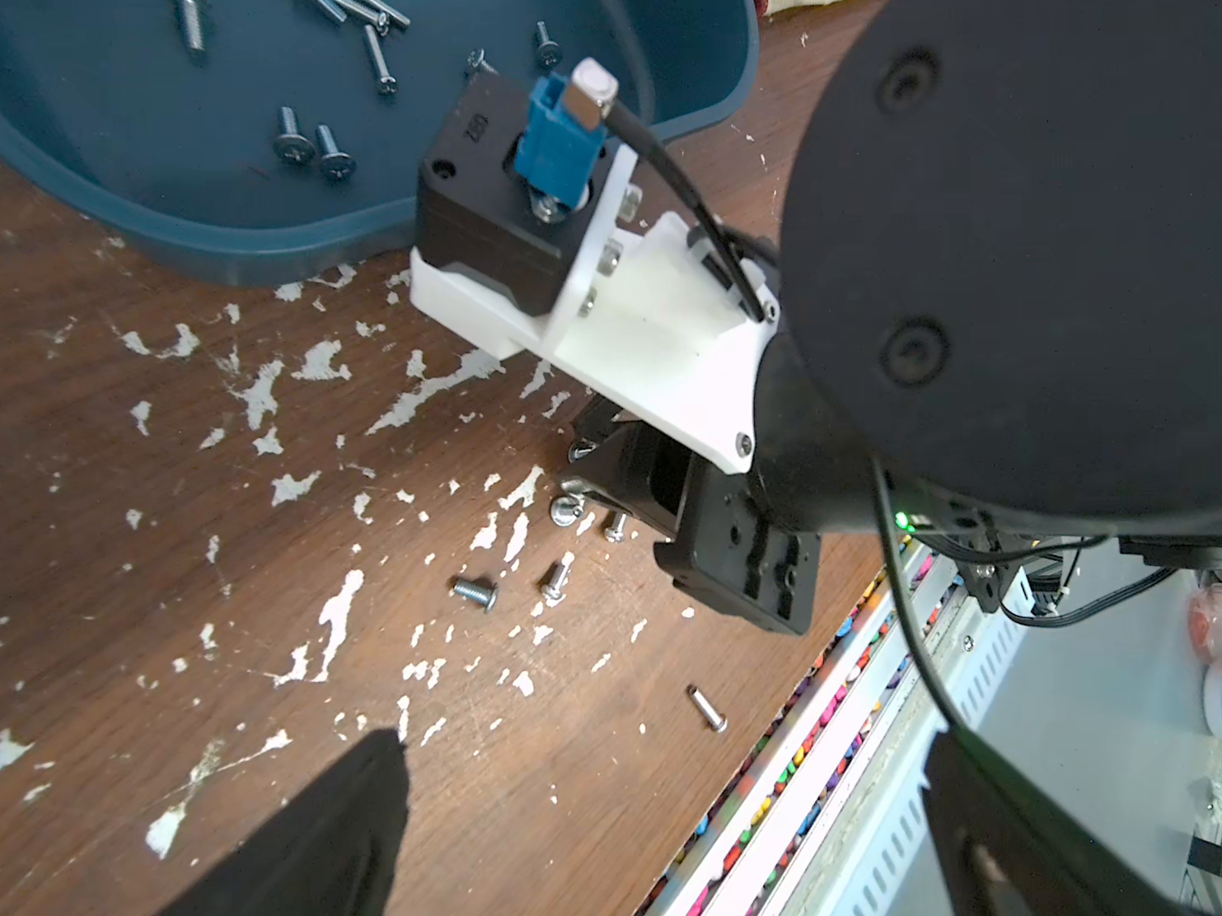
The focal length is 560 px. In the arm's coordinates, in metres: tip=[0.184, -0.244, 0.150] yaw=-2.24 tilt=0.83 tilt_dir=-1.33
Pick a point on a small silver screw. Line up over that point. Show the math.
Small silver screw: at (469, 589)
Spot straight below the gripper: (459, 638)
Offset right in the image ≈ 0.001 m
Offset up in the image ≈ 0.018 m
Image right, in the arm's axes = (cos(yaw), sin(yaw)) = (cos(-2.24), sin(-2.24)) = (-0.620, -0.784)
Image up, in the arm's axes = (-sin(yaw), cos(yaw)) = (0.784, -0.620)
Move = offset right * image right + offset up * image up = 0.001 * (-0.620, -0.784) + 0.018 * (0.784, -0.620) = (0.013, -0.012) m
Goal = tip + move = (0.184, -0.244) + (0.013, -0.012) = (0.197, -0.256) m
Distance to move = sqrt(0.013^2 + (-0.012)^2) = 0.018 m
Lined up already (within 0.02 m)? 0.018 < 0.02, so yes
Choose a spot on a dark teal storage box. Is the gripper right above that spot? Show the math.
Dark teal storage box: at (40, 40)
Spot straight below the gripper: (459, 638)
Offset right in the image ≈ -0.127 m
Offset up in the image ≈ 0.166 m
Image right, in the arm's axes = (cos(yaw), sin(yaw)) = (cos(-2.24), sin(-2.24)) = (-0.620, -0.784)
Image up, in the arm's axes = (-sin(yaw), cos(yaw)) = (0.784, -0.620)
Move = offset right * image right + offset up * image up = -0.127 * (-0.620, -0.784) + 0.166 * (0.784, -0.620) = (0.209, -0.003) m
Goal = tip + move = (0.184, -0.244) + (0.209, -0.003) = (0.393, -0.247) m
Distance to move = sqrt(0.209^2 + (-0.003)^2) = 0.209 m
Lined up (within 0.02 m)? 0.209 >= 0.02, so no
